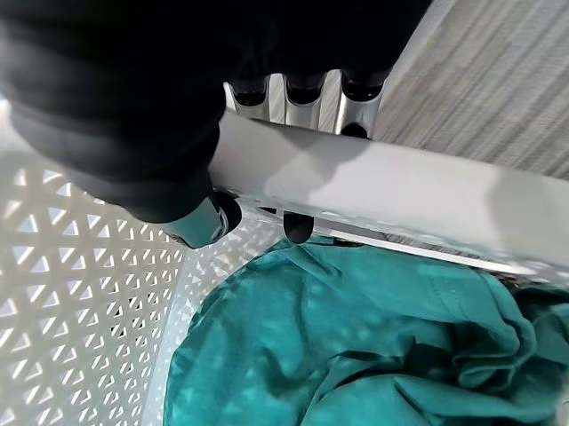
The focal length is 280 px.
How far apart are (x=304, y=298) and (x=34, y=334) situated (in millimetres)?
131

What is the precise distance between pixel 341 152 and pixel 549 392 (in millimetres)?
146

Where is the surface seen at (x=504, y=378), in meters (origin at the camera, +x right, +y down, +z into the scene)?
(0.114, 0.074, 0.135)

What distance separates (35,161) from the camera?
10.3 cm

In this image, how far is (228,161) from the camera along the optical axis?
0.094m

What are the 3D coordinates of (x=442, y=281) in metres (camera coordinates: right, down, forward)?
(0.088, 0.029, 0.145)

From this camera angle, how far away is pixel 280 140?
0.091 meters

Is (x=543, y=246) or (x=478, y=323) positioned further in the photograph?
(x=478, y=323)

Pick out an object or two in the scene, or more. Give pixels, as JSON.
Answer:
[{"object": "teal garment", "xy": [356, 345]}]

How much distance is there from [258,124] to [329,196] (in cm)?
3.3

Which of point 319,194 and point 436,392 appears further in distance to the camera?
point 436,392

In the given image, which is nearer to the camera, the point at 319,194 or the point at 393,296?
the point at 319,194

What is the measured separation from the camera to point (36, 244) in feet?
0.359

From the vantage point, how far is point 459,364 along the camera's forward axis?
14.7 centimetres

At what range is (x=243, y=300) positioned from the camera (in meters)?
0.180

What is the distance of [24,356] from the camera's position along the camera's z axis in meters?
0.117

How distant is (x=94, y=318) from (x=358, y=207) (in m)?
0.137

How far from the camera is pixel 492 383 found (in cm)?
13.6
